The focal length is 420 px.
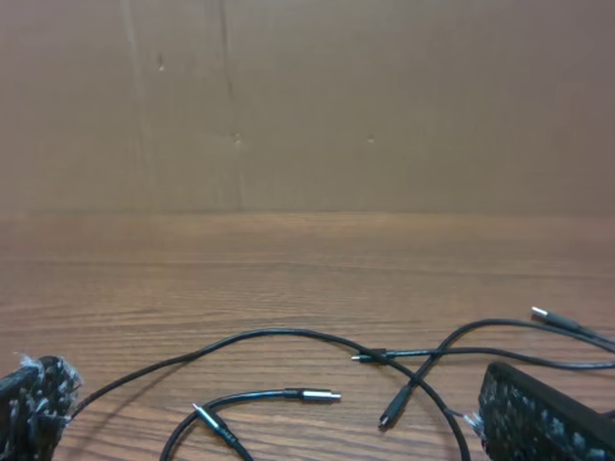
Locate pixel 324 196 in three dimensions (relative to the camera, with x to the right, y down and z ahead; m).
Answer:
(0.024, -0.050, 0.620)

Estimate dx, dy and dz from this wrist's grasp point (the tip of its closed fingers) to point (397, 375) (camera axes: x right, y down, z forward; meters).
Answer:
(0.078, 0.083, 0.245)

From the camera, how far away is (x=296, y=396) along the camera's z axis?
320mm

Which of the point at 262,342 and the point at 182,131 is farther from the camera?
the point at 182,131

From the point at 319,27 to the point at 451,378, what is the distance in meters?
0.43

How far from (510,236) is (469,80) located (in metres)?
0.20

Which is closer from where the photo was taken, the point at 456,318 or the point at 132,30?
the point at 456,318

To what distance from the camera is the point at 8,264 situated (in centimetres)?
52.0

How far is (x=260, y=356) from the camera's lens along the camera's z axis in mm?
361

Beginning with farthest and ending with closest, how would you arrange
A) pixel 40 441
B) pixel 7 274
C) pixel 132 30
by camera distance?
pixel 132 30, pixel 7 274, pixel 40 441

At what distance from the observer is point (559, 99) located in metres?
0.53

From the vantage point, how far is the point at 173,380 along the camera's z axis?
33.8 centimetres

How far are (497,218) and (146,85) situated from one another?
53.2 cm

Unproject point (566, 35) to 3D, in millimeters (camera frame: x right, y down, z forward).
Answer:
(305, -230, 505)

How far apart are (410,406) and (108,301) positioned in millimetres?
325

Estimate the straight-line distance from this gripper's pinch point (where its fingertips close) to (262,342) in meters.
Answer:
0.29

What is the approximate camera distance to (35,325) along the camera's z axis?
406 millimetres

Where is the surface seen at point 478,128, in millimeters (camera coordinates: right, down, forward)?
(224, -134, 559)

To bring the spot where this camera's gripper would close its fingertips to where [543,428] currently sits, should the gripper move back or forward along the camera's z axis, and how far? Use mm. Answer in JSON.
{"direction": "back", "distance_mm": 17}

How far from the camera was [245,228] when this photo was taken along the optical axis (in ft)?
1.97

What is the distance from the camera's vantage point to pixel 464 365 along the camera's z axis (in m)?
0.35

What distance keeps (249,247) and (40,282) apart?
0.843ft

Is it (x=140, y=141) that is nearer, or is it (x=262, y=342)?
(x=262, y=342)

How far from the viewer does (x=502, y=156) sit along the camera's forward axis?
57.0 centimetres

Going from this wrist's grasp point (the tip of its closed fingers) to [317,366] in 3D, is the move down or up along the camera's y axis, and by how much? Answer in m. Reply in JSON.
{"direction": "down", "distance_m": 0.080}

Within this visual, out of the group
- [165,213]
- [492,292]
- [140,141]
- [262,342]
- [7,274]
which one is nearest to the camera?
[262,342]

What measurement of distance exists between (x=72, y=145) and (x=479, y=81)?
1.959 ft
